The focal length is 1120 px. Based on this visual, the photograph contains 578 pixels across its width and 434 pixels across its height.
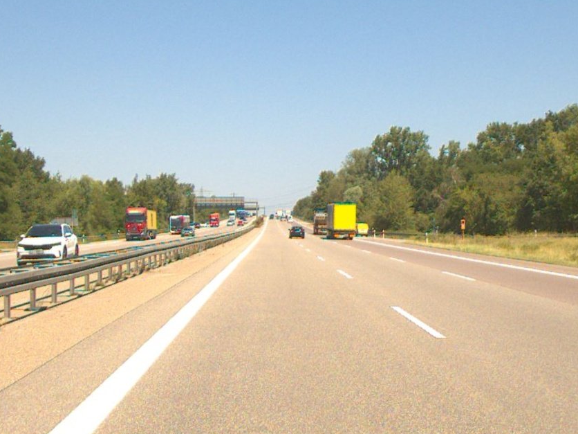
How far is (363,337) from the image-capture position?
1547 cm

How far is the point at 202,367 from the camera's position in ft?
39.5

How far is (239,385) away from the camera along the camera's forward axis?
10.6m

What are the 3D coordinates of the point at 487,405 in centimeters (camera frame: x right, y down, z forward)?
(170, 154, 956)

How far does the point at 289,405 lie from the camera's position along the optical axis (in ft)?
31.1

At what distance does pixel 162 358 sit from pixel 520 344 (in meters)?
4.88

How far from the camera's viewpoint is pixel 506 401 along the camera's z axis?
9773 mm

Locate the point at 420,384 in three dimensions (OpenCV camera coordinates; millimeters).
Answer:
(1276, 1548, 10818)

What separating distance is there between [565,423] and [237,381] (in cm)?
353

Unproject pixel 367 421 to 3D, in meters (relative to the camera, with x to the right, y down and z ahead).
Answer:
(0.61, 1.52, 8.68)

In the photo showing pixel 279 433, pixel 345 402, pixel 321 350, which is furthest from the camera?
pixel 321 350

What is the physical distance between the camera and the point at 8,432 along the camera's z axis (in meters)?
8.24

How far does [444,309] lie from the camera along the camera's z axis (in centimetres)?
2068

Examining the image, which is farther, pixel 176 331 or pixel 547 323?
pixel 547 323

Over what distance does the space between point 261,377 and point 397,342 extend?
387cm

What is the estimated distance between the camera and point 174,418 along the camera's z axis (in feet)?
29.1

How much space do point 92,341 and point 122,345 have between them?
20.1 inches

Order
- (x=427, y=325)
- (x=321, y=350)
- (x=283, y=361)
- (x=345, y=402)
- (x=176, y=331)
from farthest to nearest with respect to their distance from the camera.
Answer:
(x=427, y=325)
(x=176, y=331)
(x=321, y=350)
(x=283, y=361)
(x=345, y=402)

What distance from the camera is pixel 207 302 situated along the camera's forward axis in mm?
21928

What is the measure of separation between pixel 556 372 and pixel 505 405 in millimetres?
2546

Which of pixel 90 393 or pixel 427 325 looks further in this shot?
pixel 427 325

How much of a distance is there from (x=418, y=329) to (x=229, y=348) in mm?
3907

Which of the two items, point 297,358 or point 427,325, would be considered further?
point 427,325
